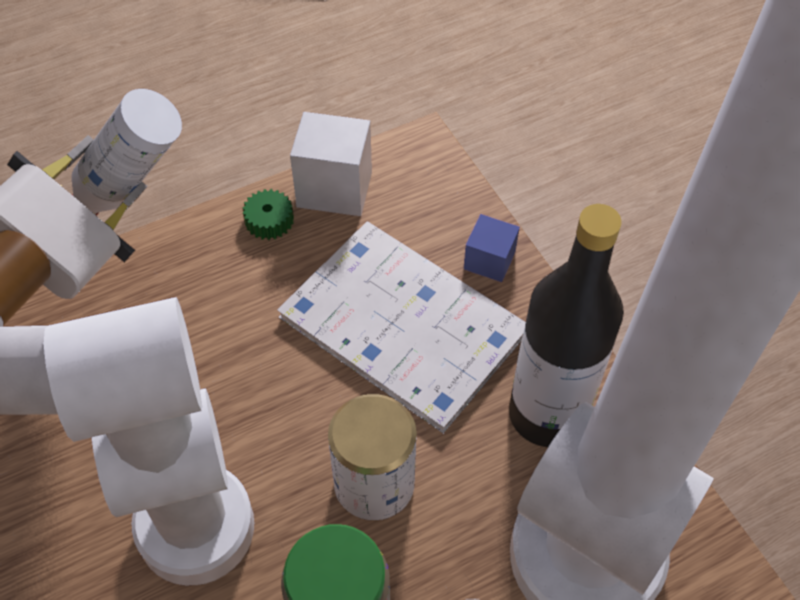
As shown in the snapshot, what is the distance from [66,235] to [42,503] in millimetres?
261

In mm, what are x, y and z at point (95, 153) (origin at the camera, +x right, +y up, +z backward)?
(-264, 127, -883)

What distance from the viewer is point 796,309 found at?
1913 millimetres

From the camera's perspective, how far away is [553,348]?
816 mm

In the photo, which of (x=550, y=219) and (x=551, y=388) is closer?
(x=551, y=388)

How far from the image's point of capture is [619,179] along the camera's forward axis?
2085mm

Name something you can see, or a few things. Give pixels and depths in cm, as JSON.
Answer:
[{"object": "can", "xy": [373, 456], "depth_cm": 83.4}, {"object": "gear", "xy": [268, 214], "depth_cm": 108.2}]

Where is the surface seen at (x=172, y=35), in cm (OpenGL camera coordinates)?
(-51.7, 60.1, -231.3)

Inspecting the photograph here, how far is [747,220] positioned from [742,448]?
4.434 feet

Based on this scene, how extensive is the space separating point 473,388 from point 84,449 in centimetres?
37.2

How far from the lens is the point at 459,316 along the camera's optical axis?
102.2cm

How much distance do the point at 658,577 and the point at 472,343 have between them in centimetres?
28.2

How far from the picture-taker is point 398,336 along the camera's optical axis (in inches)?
39.71

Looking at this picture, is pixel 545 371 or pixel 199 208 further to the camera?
pixel 199 208

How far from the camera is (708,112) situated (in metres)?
2.188

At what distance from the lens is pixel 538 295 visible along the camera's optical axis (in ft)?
2.673

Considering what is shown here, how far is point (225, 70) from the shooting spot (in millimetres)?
2253

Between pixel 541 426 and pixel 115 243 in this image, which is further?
pixel 541 426
